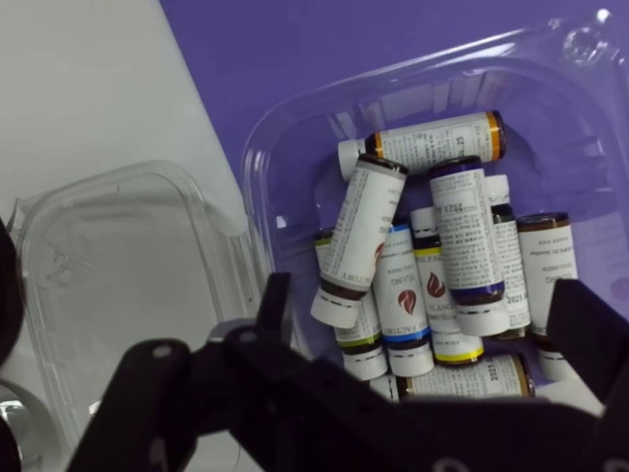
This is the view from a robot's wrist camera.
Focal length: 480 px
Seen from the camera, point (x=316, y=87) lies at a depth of 25.7 centimetres.
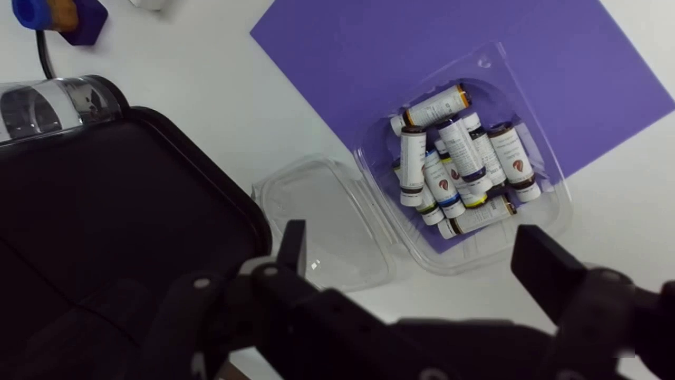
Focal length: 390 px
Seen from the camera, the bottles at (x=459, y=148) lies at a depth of 35.8 centimetres.
